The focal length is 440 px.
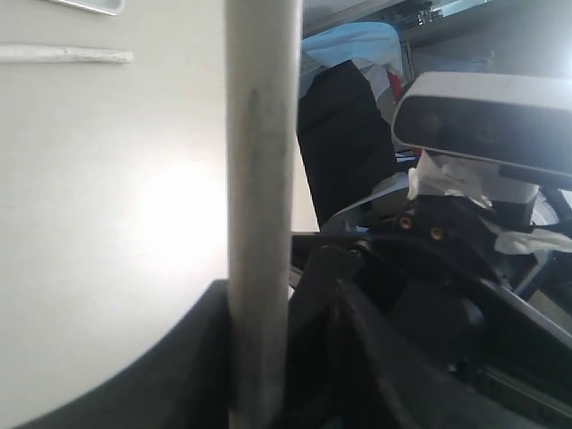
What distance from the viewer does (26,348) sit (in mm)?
319

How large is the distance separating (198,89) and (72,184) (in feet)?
0.908

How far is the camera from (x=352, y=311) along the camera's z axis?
0.316ft

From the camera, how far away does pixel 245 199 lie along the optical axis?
8.3cm

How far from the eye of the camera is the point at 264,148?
7.9cm

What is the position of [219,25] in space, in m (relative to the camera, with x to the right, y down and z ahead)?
(-0.107, -0.278, 0.726)

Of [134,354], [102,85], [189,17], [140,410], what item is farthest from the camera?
[189,17]

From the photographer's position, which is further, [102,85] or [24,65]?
[102,85]

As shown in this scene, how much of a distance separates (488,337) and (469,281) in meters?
0.018

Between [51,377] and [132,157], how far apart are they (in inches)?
8.67

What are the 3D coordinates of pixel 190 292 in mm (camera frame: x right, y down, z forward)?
(-106, 111, 501)

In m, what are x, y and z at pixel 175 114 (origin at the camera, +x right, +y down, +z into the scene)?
(-0.136, -0.100, 0.553)

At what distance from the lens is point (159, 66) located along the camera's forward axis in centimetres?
54.5

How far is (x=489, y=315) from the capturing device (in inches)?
5.51

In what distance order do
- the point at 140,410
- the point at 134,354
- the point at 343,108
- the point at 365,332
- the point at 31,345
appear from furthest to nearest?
1. the point at 343,108
2. the point at 134,354
3. the point at 31,345
4. the point at 365,332
5. the point at 140,410

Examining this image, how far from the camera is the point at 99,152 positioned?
424 millimetres

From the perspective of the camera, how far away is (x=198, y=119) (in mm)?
601

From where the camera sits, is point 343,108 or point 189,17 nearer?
point 189,17

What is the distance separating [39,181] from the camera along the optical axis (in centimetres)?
35.9

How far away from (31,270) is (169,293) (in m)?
0.156

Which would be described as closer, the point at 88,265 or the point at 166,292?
the point at 88,265

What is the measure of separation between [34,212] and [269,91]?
1.100ft

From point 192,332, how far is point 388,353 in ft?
0.123
